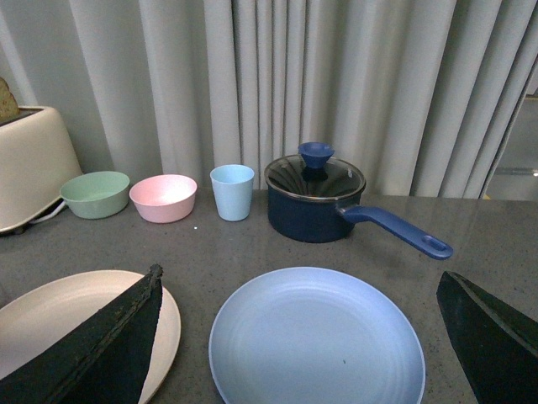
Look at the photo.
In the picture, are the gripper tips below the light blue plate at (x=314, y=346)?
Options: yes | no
no
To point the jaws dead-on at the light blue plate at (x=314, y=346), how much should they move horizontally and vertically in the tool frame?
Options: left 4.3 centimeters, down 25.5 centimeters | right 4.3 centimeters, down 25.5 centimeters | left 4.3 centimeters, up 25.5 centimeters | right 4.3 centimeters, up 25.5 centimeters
right 4.3 centimeters, down 25.5 centimeters
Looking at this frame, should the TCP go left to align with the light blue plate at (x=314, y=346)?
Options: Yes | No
No
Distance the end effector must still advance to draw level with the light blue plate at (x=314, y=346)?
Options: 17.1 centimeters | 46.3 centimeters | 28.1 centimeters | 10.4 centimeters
17.1 centimeters
